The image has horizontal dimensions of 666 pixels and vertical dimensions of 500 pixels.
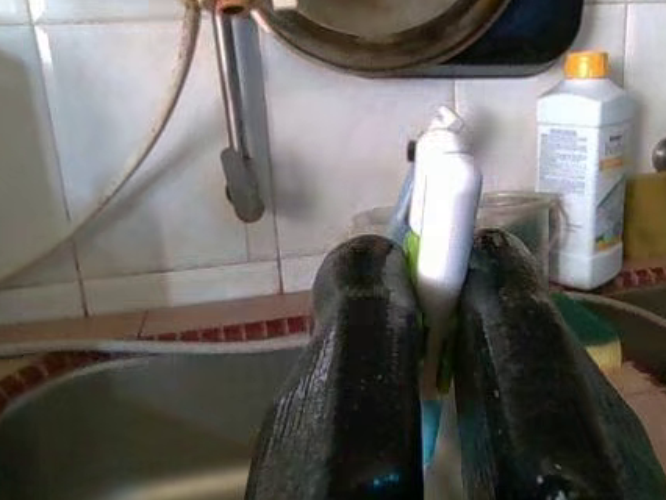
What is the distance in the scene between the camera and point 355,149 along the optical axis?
62.2 centimetres

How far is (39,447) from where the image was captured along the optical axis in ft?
1.70

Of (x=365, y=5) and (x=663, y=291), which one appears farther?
(x=663, y=291)

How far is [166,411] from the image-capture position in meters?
0.58

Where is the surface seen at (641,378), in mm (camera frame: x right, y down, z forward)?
(226, 94, 449)

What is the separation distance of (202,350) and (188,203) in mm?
144

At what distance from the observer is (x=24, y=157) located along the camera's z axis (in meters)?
0.57

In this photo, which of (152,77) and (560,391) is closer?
(560,391)

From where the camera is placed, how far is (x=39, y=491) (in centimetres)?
51.6

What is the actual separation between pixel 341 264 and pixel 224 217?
54.4cm

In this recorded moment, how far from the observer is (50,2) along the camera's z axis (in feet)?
1.78

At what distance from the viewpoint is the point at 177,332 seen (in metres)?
0.59

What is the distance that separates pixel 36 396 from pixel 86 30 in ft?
1.01

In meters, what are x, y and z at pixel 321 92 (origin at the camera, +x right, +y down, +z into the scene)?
(-0.011, -0.152, 0.600)

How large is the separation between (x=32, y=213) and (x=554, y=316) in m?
0.60

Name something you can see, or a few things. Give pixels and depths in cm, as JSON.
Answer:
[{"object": "toothbrush", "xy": [443, 211], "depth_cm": 8.0}]

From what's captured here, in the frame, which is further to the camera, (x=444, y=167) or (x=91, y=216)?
(x=91, y=216)

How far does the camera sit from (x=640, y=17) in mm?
636
